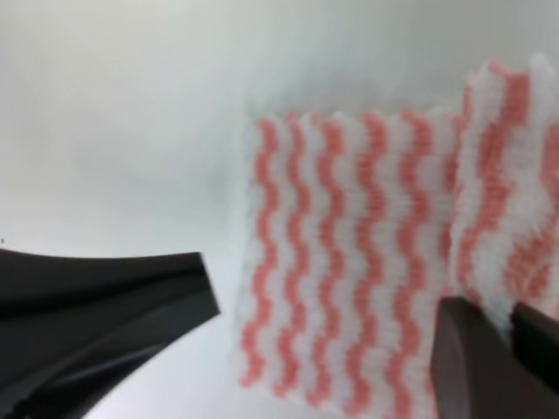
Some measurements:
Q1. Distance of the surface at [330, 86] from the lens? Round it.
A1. Depth: 8 inches.

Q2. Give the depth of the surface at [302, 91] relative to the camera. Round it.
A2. Around 8 inches.

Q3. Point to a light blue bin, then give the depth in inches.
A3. I can't see the light blue bin here.

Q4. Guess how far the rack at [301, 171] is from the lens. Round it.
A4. I can't tell, because I don't see any rack.

